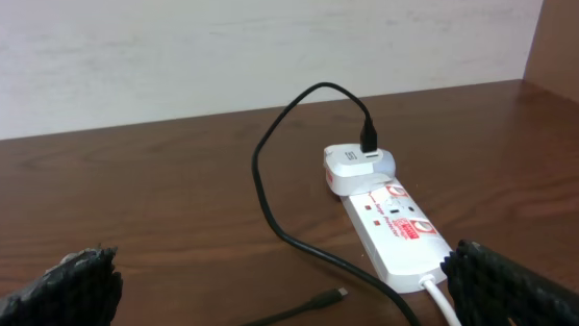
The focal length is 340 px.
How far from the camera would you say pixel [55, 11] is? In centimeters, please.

approximately 48.3 centimeters

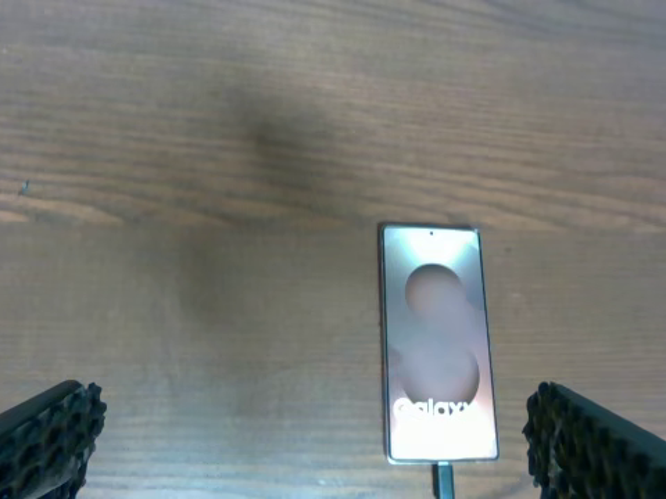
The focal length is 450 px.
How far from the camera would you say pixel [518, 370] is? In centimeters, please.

approximately 33.3 centimeters

